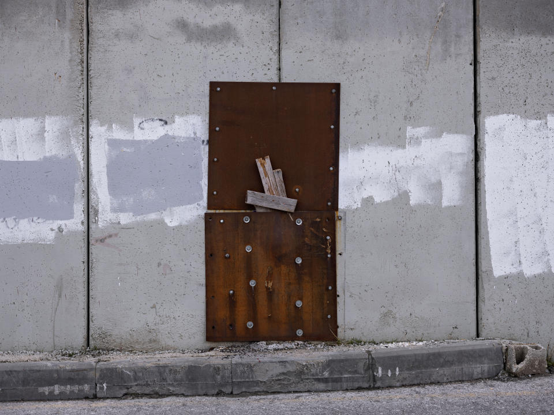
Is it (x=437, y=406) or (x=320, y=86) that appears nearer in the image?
(x=437, y=406)

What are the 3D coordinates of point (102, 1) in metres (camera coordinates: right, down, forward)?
(-1.63, -1.93, 5.08)

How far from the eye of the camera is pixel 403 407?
4.30 metres

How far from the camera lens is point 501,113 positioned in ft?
17.2

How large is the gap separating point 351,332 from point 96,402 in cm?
233

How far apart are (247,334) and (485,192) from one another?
8.70 feet

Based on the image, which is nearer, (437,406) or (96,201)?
(437,406)

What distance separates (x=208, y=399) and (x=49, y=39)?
3562 millimetres

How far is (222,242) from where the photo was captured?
5094mm

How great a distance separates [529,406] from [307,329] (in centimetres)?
194

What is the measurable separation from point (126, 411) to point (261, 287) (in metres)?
1.58

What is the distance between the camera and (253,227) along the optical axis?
5.08m

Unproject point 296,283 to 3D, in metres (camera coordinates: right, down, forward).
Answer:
(0.19, 0.72, 5.11)

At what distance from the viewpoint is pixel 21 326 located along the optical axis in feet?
16.6

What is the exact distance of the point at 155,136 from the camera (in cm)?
509

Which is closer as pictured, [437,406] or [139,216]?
[437,406]

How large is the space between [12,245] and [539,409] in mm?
4743

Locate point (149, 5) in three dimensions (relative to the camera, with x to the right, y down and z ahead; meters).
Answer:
(-1.19, -1.89, 5.08)

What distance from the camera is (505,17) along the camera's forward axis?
5.25 meters

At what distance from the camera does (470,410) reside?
4199 millimetres

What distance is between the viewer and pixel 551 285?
5.29 meters
